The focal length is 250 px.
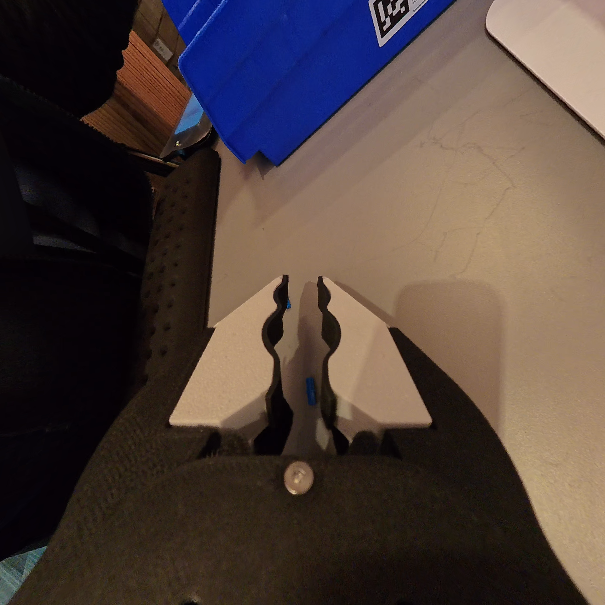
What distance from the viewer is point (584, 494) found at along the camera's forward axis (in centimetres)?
9.1

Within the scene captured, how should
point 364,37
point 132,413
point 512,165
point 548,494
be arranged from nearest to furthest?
point 132,413
point 548,494
point 512,165
point 364,37

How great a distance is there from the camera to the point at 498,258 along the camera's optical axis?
125mm

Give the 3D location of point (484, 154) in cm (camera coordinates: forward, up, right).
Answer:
(14.3, 8.4, 10.3)

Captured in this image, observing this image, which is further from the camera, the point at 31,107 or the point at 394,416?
the point at 31,107

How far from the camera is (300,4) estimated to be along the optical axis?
151 mm

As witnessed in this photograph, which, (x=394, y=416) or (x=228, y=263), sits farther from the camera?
(x=228, y=263)

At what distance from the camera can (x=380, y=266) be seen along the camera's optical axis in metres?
0.16

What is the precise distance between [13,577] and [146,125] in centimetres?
280.0

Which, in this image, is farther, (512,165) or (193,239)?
(193,239)

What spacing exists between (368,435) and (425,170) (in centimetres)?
16.4

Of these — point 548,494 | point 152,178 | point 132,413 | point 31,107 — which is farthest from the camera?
point 152,178

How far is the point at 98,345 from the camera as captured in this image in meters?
0.23

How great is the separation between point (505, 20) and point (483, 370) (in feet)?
0.70

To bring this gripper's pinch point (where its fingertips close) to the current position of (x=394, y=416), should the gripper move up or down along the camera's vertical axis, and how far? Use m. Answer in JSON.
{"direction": "down", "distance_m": 0.044}

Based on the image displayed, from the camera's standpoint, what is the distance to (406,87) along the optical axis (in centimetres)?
18.7

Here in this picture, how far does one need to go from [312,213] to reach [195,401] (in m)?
0.17

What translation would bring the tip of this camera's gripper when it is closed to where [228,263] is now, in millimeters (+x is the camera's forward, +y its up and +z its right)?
(88, 22, -71)

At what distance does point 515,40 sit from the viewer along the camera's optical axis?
14.8 centimetres

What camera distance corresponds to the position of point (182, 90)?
57.5cm

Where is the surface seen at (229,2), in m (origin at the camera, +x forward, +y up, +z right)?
(0.139, 0.164, -0.040)

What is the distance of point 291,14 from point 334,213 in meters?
0.12

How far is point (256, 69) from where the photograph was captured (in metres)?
0.17

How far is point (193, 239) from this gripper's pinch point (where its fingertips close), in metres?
0.15

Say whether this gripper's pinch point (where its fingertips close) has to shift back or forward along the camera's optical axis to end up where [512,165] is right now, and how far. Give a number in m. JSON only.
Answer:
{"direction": "back", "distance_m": 0.018}

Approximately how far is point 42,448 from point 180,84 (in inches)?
28.18

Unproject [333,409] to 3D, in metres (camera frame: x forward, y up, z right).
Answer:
(0.072, -0.030, 0.009)
